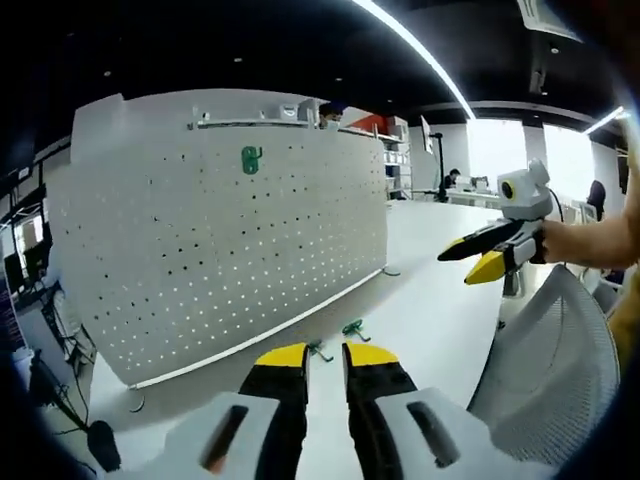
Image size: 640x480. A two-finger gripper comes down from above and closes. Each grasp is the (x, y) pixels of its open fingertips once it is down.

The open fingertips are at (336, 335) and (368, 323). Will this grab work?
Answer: Yes

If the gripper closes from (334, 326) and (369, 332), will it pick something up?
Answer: Yes

